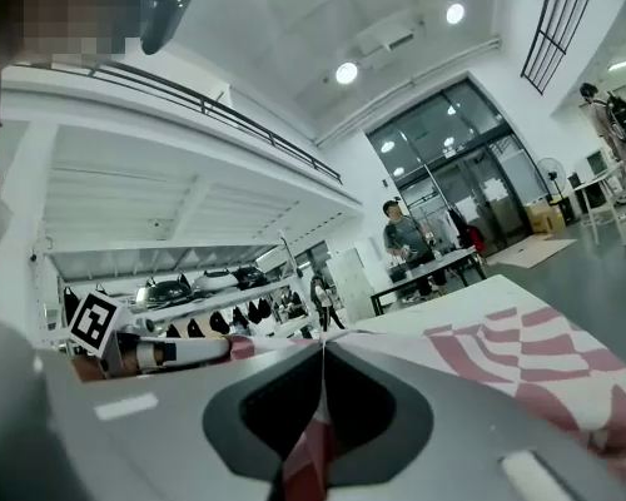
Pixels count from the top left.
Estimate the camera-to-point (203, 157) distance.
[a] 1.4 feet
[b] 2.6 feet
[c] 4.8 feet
c
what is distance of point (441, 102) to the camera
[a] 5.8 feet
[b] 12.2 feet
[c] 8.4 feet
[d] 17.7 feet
b
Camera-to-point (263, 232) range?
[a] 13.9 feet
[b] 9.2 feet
a
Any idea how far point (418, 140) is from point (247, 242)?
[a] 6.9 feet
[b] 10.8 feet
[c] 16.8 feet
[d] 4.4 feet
c
